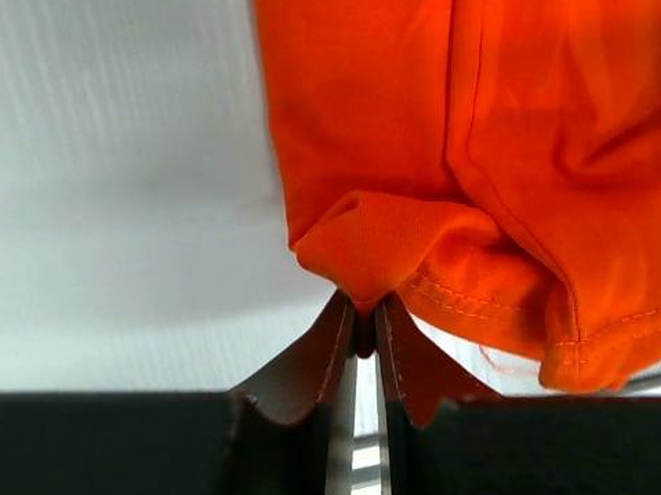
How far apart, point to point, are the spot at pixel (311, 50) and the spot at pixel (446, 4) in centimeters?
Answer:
4 cm.
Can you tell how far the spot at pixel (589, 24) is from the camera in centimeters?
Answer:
15 cm.
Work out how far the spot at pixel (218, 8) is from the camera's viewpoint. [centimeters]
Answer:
15 cm.
